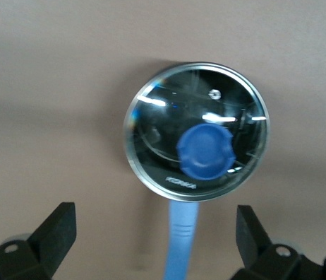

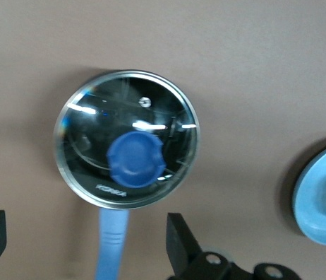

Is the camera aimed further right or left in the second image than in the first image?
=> right
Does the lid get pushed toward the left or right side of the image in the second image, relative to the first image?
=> left
